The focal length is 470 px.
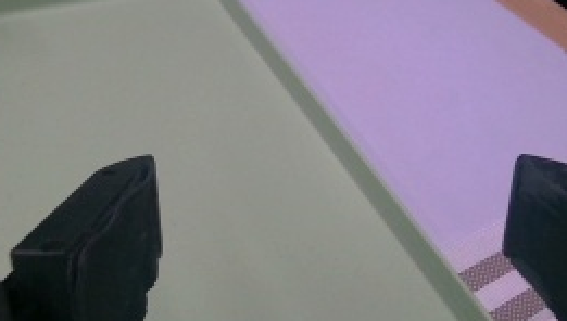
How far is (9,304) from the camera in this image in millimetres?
64

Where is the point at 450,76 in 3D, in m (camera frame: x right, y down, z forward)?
(0.124, -0.062, 0.346)

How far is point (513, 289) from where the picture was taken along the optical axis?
0.23 meters

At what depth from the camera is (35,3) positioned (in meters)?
0.34

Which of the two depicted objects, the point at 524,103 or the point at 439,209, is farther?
the point at 524,103

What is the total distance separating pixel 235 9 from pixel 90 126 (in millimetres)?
148

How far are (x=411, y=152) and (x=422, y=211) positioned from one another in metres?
0.04

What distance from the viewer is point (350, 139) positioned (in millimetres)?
271

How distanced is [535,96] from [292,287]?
24.0 centimetres

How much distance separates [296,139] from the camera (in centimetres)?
28.4

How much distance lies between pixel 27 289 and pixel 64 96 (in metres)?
0.25

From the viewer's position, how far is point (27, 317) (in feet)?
0.21

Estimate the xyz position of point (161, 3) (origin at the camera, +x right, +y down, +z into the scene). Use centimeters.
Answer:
(-9.5, -12.4, 36.9)

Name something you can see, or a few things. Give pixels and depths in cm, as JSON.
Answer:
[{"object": "tray", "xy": [27, 131], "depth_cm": 26.9}]

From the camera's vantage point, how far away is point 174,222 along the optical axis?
0.24m

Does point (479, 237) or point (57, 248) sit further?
point (479, 237)

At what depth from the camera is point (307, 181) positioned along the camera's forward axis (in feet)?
0.87

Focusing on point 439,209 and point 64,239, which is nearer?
point 64,239
